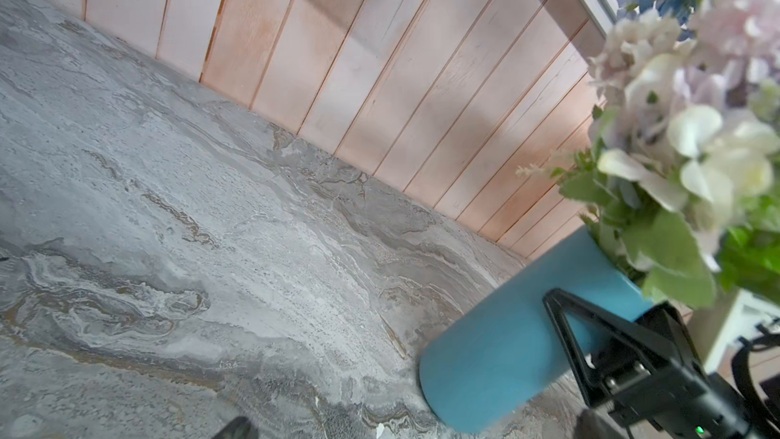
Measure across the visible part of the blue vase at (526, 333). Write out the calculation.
True span ≈ 20.6 cm
Edges: (430, 407), (614, 267)
Span in pixels = √((614 - 430)² + (407 - 267)²) = 231 px
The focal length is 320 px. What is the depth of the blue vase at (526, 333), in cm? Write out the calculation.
Depth = focal length · true span / span in pixels = 320 · 20.6 / 231 = 28.5 cm
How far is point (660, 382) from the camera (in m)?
0.212
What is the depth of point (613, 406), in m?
0.243
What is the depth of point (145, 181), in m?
0.283
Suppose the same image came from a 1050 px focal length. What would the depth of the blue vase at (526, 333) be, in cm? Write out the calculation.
Depth = focal length · true span / span in pixels = 1050 · 20.6 / 231 = 93.6 cm
